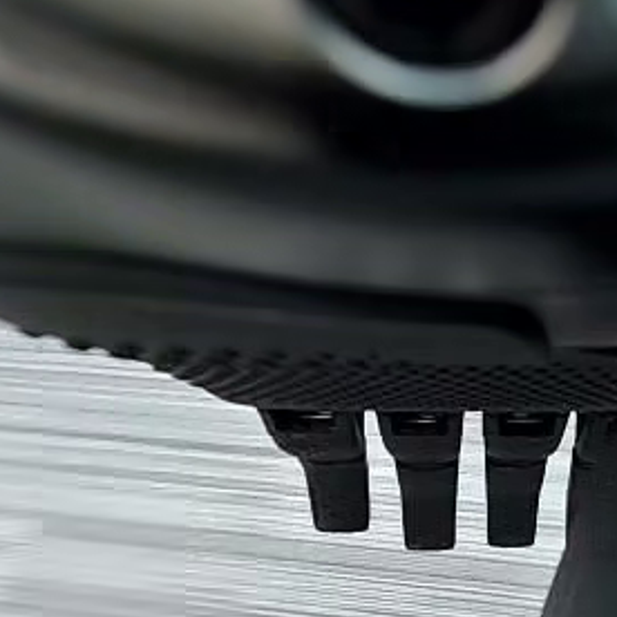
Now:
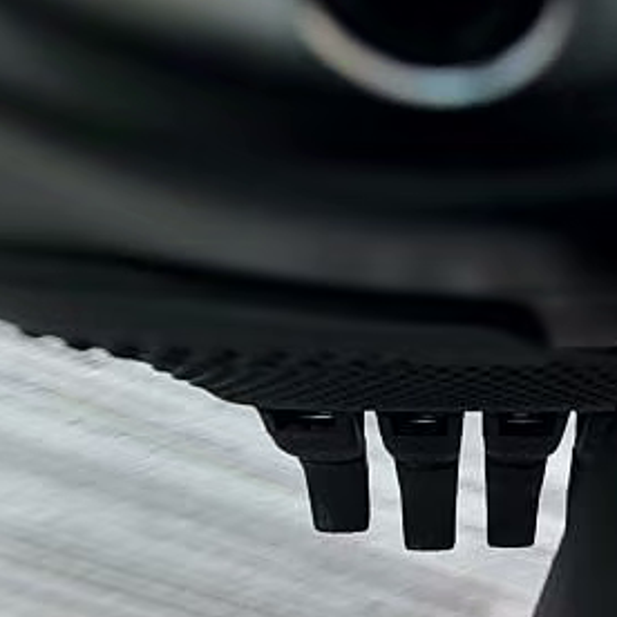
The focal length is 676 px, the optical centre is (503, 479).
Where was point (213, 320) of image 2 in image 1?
on the gripper
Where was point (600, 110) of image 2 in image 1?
on the gripper
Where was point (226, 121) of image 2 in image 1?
on the gripper
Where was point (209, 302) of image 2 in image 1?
on the gripper
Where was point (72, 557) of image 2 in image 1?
out of view
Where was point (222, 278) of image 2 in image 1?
on the gripper
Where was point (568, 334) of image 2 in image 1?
on the gripper
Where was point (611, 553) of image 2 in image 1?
on the gripper
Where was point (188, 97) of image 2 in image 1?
on the gripper
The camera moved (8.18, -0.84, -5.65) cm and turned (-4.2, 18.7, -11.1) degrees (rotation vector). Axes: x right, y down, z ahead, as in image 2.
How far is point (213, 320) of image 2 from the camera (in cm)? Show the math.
In image 1: it moves with the camera, so can't triangulate
Depth ≈ 6.6 cm
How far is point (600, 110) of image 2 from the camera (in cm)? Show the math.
In image 1: it moves with the camera, so can't triangulate
Depth ≈ 4.9 cm
